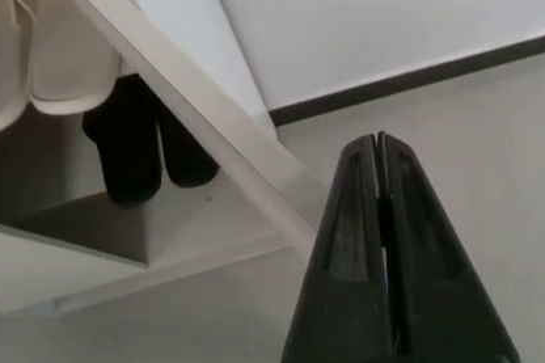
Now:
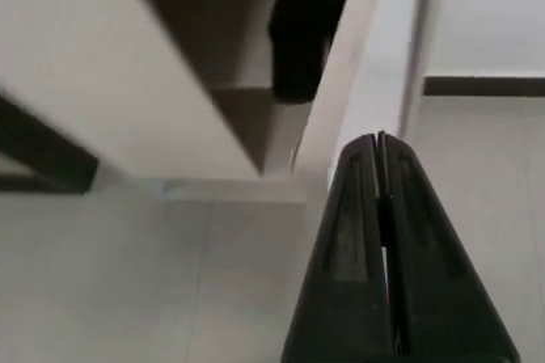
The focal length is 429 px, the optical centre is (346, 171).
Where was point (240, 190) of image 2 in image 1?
[134, 285]
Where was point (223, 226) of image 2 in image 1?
[127, 329]
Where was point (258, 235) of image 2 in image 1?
[167, 327]
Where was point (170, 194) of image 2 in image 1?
[59, 314]
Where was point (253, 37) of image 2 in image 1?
[74, 144]
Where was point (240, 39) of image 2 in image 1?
[60, 151]
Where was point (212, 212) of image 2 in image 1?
[111, 319]
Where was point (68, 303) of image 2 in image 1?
out of view
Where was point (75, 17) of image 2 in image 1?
out of view
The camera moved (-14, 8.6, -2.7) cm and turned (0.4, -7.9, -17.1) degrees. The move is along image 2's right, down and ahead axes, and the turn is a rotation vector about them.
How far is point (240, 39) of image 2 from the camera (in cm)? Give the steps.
In image 1: (60, 151)
Lens distortion: small
Without the rotation = (60, 151) rotated by (-0.4, 7.9, 17.1) degrees = (154, 87)
Shift in x = 154 - 240 = -86 px
Pixels from centre = 154 - 346 = -192 px
Depth = (focal length * move right - pixels from centre * move ahead) / shift = (429 * (-14) - (-192) * (-2.7)) / (-86) = (-6006 - 518.4) / (-86) = -6524.4 / (-86) = 75.9 cm
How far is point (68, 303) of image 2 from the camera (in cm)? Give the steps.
In image 1: out of view, so can't triangulate
Estimated depth: about 98.8 cm
